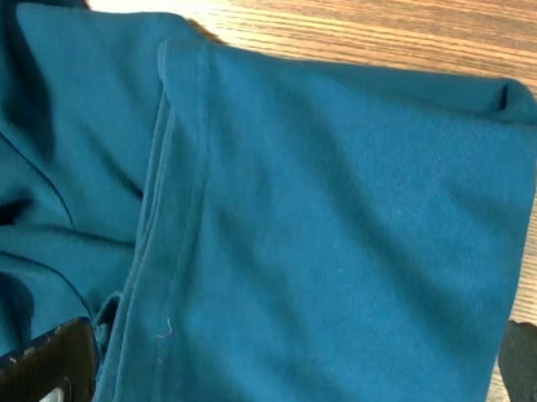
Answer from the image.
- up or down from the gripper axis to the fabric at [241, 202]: down
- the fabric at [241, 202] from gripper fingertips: 129 mm
